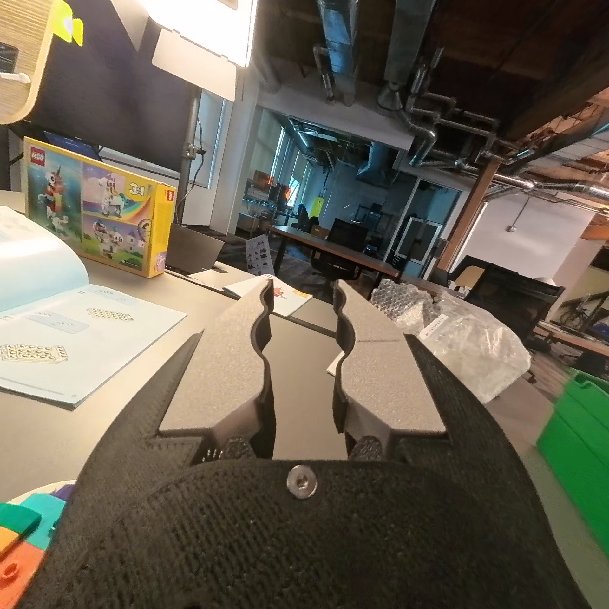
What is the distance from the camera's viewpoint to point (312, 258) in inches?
116.56

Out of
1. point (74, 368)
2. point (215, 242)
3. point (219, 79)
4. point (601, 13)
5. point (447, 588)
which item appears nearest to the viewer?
point (447, 588)

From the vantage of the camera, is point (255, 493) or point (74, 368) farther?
point (74, 368)

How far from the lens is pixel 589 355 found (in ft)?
11.807

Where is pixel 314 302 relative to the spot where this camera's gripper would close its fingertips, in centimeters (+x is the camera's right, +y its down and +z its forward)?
(2.2, 0.8, 40.6)

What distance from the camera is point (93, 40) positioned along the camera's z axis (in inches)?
49.11

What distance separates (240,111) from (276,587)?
5.882 m

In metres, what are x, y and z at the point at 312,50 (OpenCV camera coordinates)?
(0.117, -3.822, 3.841)

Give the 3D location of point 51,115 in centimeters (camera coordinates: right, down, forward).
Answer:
(-119.5, -89.0, 120.6)

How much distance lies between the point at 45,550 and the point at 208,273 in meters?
0.445

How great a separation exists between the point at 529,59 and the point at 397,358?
4.626 m

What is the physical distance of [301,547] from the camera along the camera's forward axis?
42 millimetres

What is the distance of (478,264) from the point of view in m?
2.183

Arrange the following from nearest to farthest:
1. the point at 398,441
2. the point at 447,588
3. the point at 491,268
the point at 447,588 < the point at 398,441 < the point at 491,268

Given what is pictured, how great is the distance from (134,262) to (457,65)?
4609 millimetres

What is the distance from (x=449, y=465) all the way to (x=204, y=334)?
8.3 centimetres

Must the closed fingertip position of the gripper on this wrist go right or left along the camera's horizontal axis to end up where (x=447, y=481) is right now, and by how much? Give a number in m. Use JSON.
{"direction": "right", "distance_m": 0.030}

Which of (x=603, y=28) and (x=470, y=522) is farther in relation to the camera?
(x=603, y=28)

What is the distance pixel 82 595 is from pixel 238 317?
2.97 inches

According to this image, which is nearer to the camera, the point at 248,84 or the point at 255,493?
the point at 255,493

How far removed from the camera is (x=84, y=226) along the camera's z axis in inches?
14.88

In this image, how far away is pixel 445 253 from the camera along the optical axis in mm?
4662

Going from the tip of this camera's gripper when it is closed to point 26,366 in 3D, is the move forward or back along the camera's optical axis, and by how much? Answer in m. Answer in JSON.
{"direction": "forward", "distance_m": 0.036}

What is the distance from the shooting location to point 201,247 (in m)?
0.551

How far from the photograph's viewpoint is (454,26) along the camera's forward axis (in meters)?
2.756

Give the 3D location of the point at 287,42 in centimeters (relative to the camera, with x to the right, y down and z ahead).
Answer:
(-25.3, -391.1, 381.2)

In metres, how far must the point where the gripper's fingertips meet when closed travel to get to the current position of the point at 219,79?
0.704
